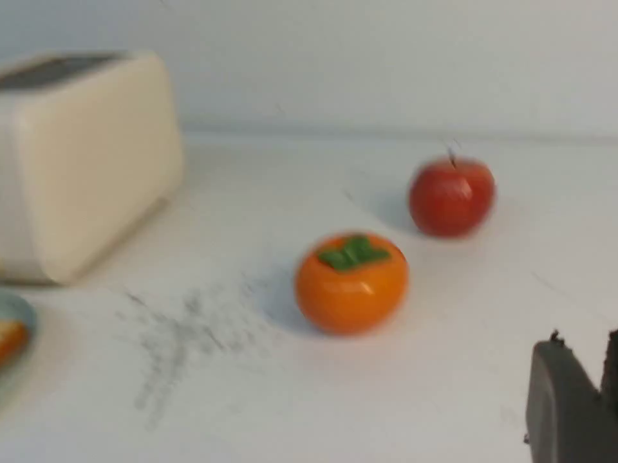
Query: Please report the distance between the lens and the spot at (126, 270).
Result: 53.8 centimeters
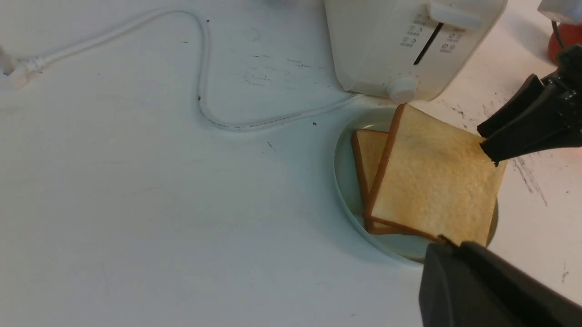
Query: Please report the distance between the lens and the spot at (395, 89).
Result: 44.5 centimeters
